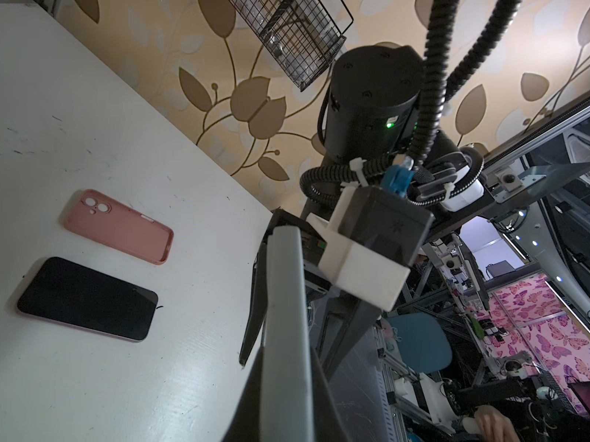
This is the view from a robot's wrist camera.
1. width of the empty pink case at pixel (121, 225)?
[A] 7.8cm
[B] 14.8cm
A
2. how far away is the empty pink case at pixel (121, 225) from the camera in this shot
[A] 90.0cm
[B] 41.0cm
B
